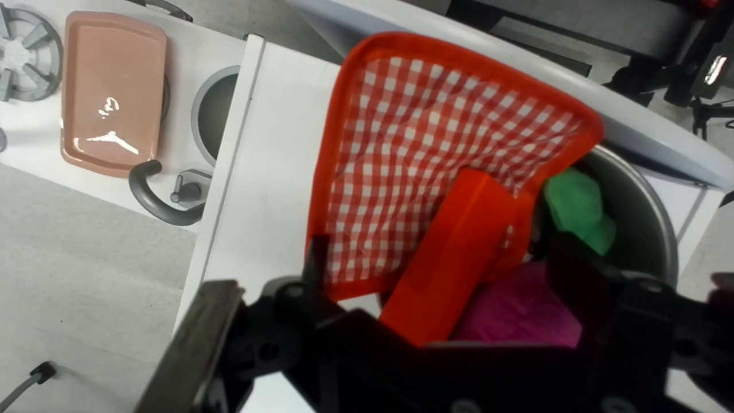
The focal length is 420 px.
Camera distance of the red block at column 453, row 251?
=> 17.3 centimetres
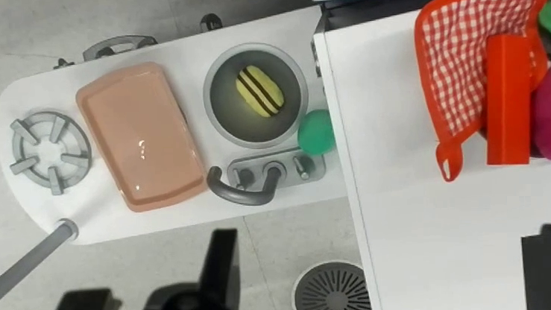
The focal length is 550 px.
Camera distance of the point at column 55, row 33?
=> 135.8 centimetres
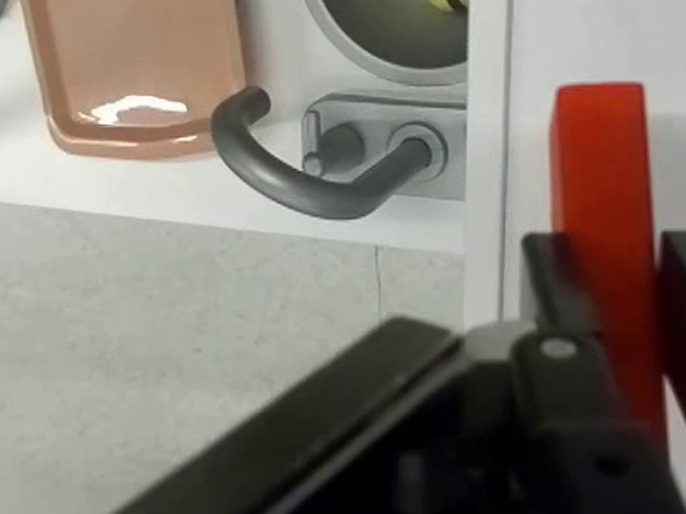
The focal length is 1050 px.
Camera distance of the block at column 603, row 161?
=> 16.8 centimetres
